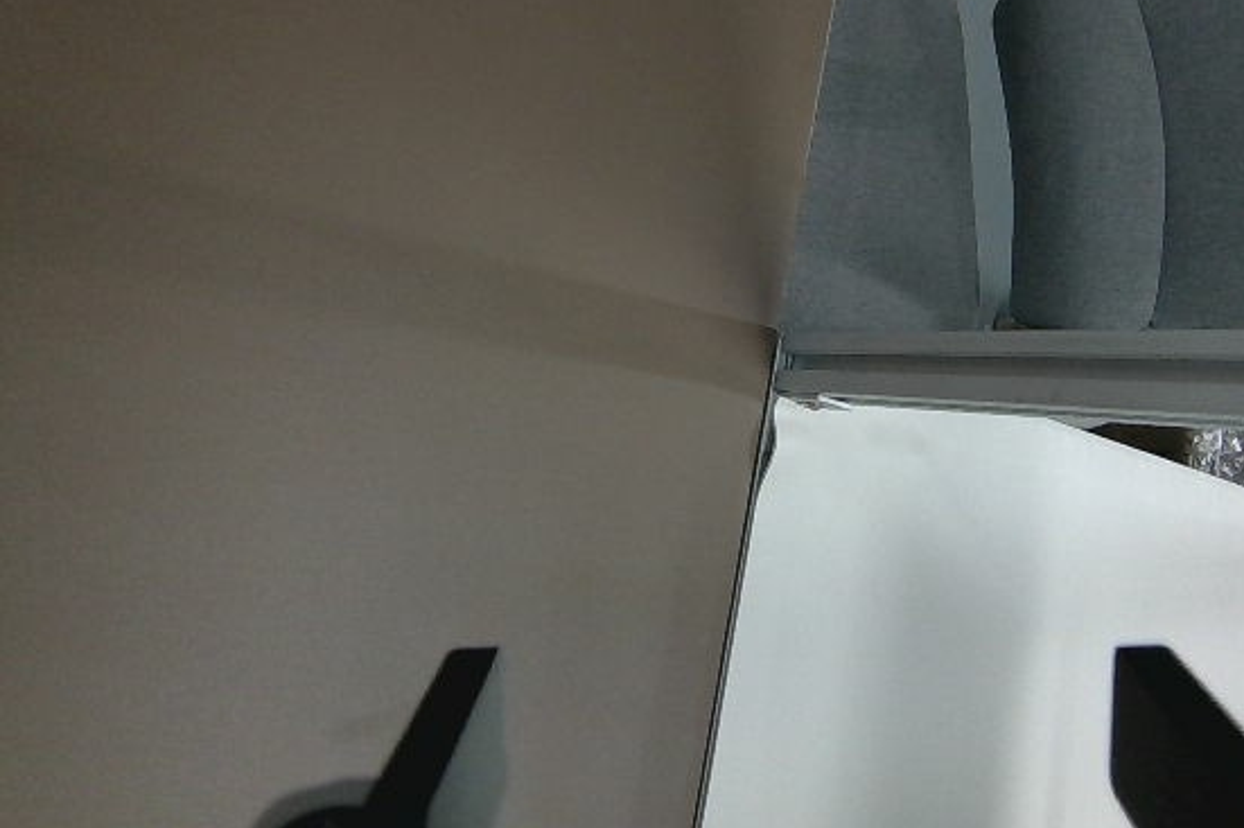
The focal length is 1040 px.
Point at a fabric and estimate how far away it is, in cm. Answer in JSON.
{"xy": [1080, 95], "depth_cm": 117.4}
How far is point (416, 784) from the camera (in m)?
0.109
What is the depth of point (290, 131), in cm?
37.2
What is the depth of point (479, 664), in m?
0.134
